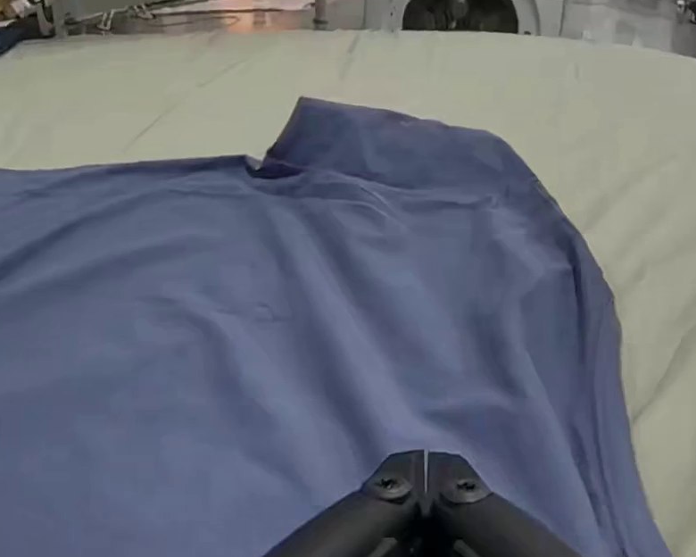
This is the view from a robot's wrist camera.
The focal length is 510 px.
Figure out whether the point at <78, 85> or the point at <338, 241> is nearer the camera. The point at <338, 241>
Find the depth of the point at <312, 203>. 387mm
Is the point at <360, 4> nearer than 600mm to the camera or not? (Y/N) N
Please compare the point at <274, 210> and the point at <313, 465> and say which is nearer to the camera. The point at <313, 465>
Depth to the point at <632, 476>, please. 200mm
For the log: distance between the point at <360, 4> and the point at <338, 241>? 1283mm
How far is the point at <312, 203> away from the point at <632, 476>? 287mm
